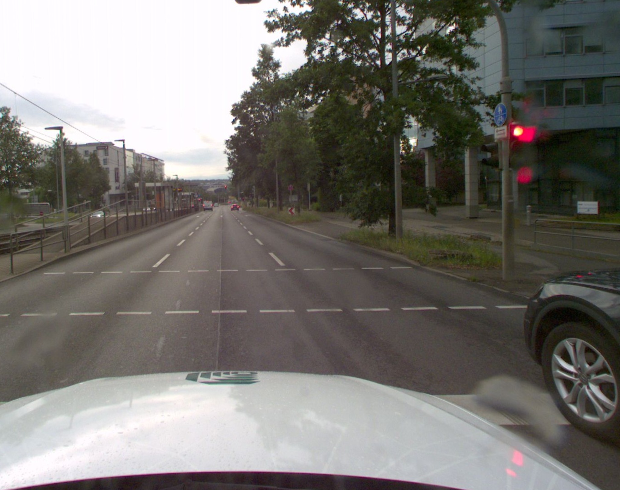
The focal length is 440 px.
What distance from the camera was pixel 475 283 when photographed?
9358mm

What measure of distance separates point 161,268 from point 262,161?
114 feet

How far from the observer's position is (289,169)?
120ft

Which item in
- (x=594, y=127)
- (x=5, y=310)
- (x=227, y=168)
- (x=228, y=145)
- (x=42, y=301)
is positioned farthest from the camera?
(x=227, y=168)

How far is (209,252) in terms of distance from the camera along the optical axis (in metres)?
14.2

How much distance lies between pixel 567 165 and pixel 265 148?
23.7 metres

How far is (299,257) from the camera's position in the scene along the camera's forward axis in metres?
13.2

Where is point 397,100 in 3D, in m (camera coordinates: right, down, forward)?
(2.44, -4.21, 13.44)

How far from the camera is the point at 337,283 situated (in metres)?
8.88

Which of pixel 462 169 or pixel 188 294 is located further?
pixel 462 169

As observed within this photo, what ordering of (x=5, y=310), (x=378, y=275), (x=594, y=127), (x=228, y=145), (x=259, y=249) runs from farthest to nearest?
(x=228, y=145), (x=594, y=127), (x=259, y=249), (x=378, y=275), (x=5, y=310)

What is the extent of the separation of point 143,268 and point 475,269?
785cm

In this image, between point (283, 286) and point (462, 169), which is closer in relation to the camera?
point (283, 286)

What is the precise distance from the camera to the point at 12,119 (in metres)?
45.6

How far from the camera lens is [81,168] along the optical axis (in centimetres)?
6505

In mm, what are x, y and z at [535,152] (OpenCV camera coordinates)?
(18144, -7853, 41115)

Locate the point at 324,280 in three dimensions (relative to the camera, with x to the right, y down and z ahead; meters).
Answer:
(0.20, 0.69, 9.38)

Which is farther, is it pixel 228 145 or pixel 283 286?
pixel 228 145

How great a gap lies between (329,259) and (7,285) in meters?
8.12

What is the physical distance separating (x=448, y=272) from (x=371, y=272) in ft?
5.30

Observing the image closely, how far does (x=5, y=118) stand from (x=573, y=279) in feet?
190

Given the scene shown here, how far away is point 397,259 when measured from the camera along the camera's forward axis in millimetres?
12699

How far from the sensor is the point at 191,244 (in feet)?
55.9
